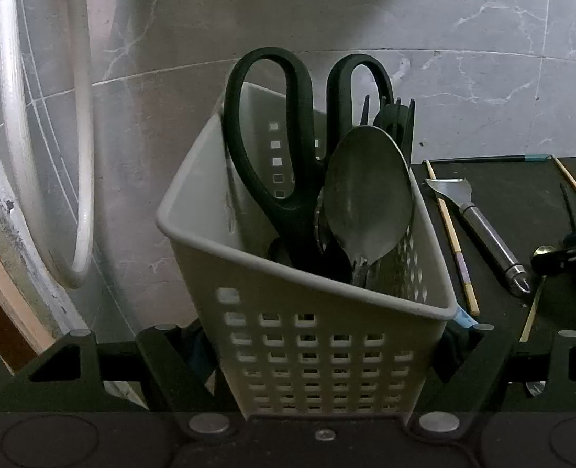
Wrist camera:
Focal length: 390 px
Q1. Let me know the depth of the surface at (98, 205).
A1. Roughly 46.8 centimeters

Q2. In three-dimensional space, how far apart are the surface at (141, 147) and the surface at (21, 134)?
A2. Roughly 21.2 centimeters

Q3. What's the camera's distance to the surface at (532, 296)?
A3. Roughly 26.5 centimeters

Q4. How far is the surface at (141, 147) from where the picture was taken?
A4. Roughly 42.1 centimeters

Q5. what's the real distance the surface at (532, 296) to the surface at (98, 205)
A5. Roughly 49.1 centimeters

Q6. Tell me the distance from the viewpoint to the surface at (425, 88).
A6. Roughly 38.7 centimeters

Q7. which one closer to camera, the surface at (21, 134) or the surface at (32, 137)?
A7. The surface at (21, 134)

